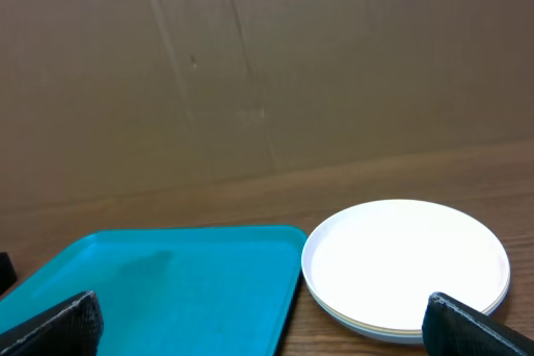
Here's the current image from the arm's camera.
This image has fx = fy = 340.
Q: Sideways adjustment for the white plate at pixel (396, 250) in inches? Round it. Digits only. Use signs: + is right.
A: 6
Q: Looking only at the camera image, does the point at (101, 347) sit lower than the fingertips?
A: yes
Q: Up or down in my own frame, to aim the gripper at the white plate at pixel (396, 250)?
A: down
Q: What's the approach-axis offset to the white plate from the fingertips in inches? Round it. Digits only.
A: 9
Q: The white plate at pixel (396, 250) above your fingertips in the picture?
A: yes
